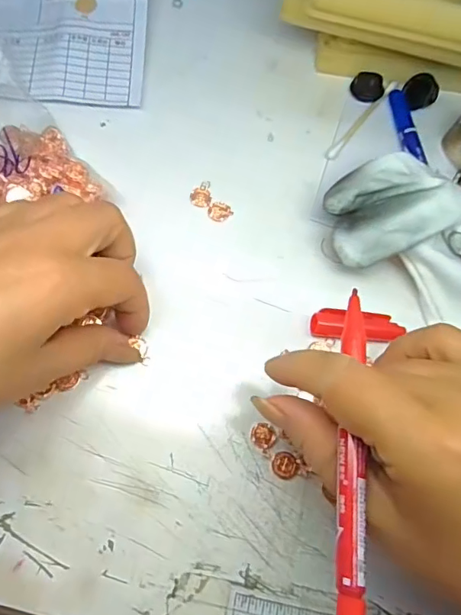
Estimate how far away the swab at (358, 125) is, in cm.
28.2
